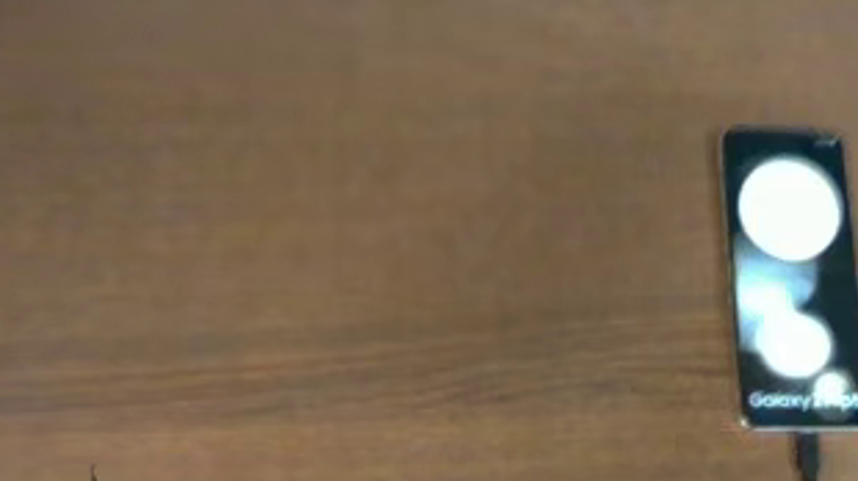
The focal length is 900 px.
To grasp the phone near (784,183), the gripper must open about 7.0cm.
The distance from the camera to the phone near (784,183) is 49.6cm.
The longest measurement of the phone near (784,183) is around 16.7cm.
